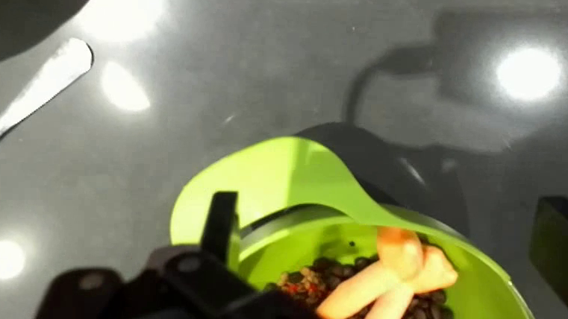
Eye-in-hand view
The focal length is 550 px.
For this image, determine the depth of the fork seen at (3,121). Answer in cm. 32.2
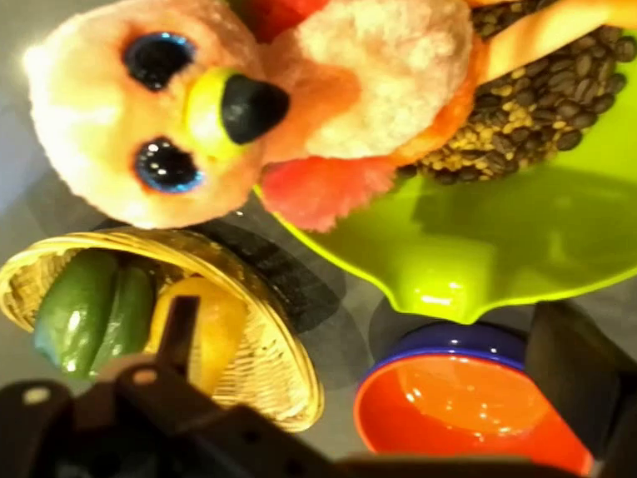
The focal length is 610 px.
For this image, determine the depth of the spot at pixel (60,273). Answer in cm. 39.7
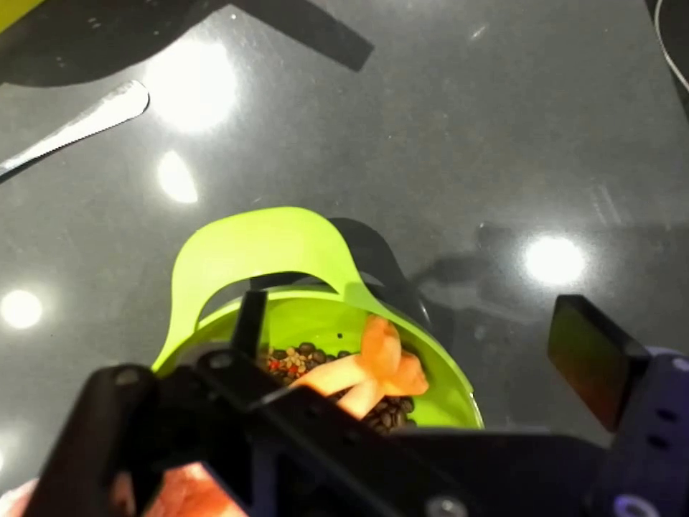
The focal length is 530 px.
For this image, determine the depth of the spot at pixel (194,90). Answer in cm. 31.6
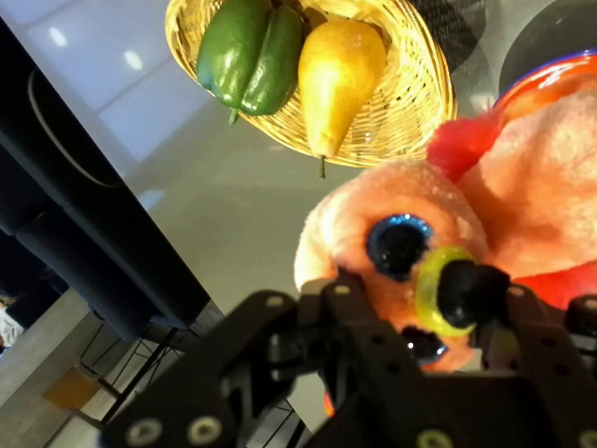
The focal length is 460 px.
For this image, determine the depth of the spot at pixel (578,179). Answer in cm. 14.9
